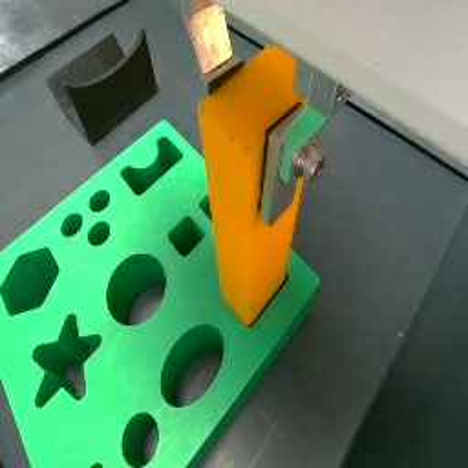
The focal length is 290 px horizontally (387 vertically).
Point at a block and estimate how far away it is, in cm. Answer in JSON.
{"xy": [86, 379], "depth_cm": 22.0}
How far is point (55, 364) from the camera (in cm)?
25.4
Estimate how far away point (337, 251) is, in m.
0.31
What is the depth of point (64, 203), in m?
0.29
